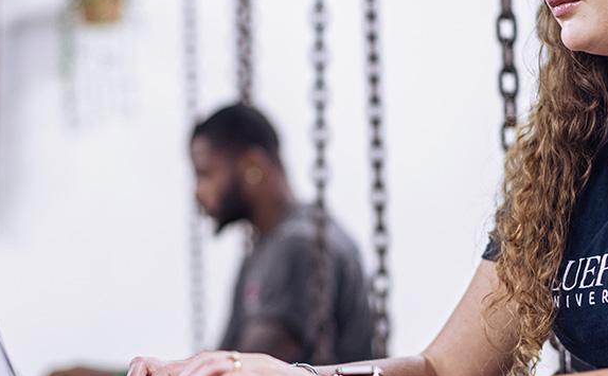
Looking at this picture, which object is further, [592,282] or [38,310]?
[38,310]

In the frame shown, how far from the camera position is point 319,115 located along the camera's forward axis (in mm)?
2995

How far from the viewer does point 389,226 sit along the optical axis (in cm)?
533

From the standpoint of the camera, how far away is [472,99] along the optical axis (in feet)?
18.0

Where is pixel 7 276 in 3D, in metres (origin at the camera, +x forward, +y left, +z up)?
(5.08, 1.07, -0.32)

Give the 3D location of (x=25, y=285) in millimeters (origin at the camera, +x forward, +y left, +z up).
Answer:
(5107, 1006, -352)

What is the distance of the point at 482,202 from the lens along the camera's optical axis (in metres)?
4.94

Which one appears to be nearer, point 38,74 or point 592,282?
point 592,282

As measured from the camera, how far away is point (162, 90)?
5.27 meters

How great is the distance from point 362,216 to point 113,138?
3.27 feet

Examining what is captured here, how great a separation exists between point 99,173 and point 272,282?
1641 mm

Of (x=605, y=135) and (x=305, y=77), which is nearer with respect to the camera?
(x=605, y=135)

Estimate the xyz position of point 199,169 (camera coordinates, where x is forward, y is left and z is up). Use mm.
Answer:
(4061, 302, 52)

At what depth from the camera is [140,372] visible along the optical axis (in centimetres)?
158

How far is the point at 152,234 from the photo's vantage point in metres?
5.24

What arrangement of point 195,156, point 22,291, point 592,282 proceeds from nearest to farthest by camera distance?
point 592,282, point 195,156, point 22,291

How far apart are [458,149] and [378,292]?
2873 millimetres

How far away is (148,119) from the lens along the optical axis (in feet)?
17.2

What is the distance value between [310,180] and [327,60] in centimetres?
47

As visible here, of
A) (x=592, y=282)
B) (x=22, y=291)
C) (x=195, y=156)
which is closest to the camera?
(x=592, y=282)

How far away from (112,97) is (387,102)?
1.05 meters

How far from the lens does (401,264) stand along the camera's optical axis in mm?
5428

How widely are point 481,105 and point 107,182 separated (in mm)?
1482
